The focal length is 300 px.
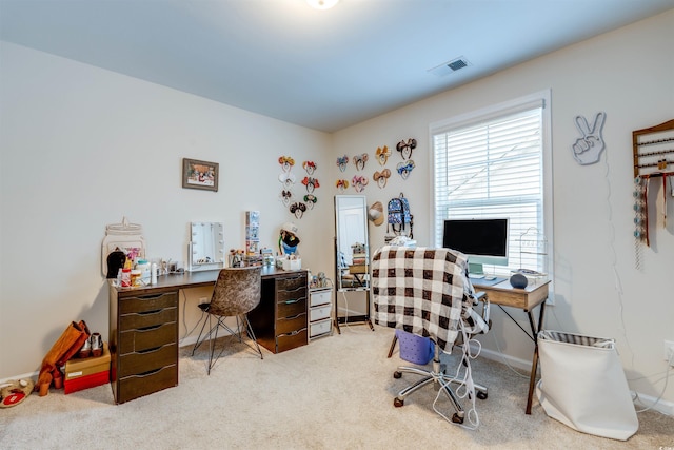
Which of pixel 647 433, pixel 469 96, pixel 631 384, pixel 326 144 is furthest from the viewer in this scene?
pixel 326 144

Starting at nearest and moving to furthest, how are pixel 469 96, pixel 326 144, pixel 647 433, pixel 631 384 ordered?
1. pixel 647 433
2. pixel 631 384
3. pixel 469 96
4. pixel 326 144

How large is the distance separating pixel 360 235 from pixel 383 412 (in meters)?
2.07

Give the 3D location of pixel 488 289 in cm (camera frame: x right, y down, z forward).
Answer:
(102, 43, 199)

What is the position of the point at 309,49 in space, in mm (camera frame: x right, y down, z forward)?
(-213, -1341, 2262)

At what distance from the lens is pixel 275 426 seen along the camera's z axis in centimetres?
174

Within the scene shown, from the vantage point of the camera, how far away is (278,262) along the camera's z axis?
335 cm

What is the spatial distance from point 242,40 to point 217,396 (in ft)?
8.30

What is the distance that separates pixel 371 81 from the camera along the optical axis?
9.12ft

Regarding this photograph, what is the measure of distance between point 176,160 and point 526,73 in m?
3.24

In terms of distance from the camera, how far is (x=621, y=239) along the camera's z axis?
203 centimetres

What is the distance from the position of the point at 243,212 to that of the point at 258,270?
1.09 meters

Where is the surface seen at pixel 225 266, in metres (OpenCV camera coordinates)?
(-1.20, 0.45, 3.21)

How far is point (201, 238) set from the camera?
3.05 metres

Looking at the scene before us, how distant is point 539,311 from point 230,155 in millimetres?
3287

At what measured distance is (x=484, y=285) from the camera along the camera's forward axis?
202cm

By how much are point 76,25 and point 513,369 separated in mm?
4098

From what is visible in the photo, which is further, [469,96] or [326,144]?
[326,144]

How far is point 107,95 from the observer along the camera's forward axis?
255 cm

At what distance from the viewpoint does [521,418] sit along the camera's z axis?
1787 mm

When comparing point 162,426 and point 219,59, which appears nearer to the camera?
point 162,426

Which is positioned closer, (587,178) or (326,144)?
(587,178)

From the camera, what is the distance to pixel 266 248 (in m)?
3.56
